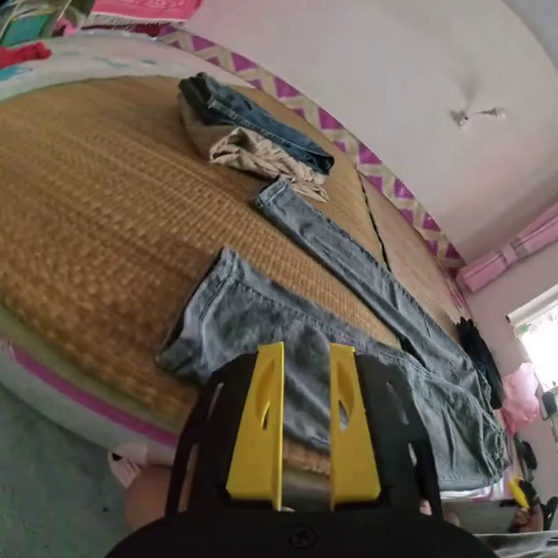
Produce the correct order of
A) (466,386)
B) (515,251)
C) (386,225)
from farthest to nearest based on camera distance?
(515,251)
(386,225)
(466,386)

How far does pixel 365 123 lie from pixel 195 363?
8.029 feet

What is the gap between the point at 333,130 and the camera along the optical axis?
6.759ft

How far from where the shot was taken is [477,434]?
0.507m

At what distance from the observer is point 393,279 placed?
28.48 inches

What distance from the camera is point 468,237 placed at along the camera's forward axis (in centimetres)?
228.6

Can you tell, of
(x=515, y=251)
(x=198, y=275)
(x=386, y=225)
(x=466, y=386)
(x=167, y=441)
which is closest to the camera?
(x=167, y=441)

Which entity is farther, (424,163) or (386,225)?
(424,163)

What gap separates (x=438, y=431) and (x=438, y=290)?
3.674 feet

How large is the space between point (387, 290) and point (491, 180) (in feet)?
7.927

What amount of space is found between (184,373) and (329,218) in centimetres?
60.9

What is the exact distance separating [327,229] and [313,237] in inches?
3.54

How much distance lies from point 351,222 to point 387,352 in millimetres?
504

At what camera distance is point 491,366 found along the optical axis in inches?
35.43

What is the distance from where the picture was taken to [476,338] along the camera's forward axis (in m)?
0.950

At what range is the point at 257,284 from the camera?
33.2cm

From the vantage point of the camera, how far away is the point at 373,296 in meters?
0.553

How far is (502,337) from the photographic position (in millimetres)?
1675

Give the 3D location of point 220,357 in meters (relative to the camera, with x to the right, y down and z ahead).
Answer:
(-0.056, 0.072, 0.229)

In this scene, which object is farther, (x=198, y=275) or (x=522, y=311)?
(x=522, y=311)

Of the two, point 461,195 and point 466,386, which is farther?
point 461,195

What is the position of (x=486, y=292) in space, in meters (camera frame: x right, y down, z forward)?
(2.112, 0.013, 2.067)

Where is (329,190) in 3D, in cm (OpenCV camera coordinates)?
(18.0, -33.4, 91.9)
